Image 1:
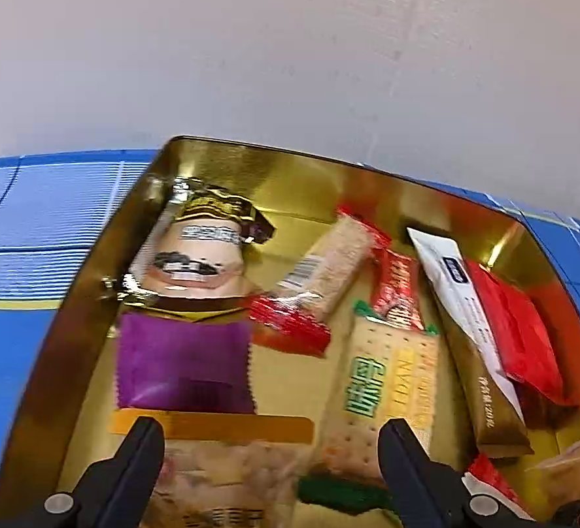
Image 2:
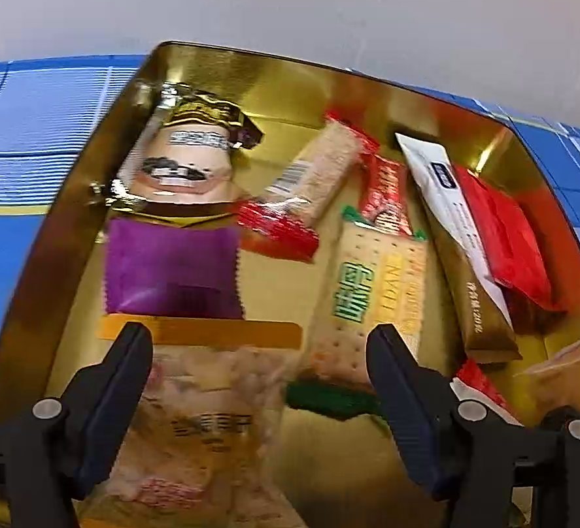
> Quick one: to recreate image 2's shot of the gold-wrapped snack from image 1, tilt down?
yes
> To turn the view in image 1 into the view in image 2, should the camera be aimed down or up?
down
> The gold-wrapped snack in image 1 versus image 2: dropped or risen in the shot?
dropped
